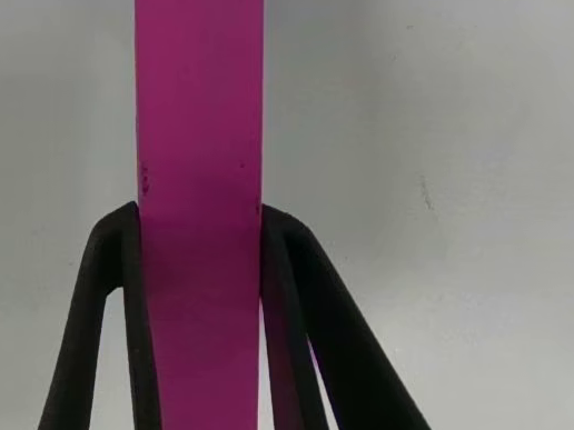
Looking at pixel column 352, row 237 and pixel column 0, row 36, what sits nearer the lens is pixel column 0, row 36.
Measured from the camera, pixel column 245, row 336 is 0.12 m away.
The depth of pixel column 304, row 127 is 0.16 m.
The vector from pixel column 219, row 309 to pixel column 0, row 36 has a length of 0.07 m.
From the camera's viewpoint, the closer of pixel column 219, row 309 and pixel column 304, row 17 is pixel column 219, row 309.
